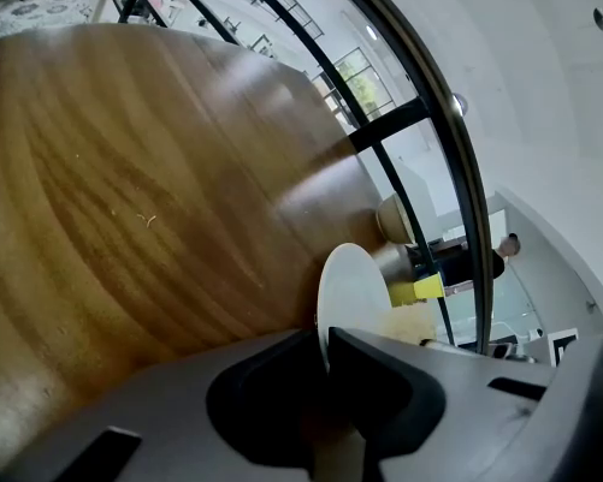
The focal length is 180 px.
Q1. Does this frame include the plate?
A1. Yes

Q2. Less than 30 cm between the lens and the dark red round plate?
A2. I don't see the dark red round plate anywhere in the frame.

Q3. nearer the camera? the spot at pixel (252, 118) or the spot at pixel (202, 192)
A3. It's the spot at pixel (202, 192).

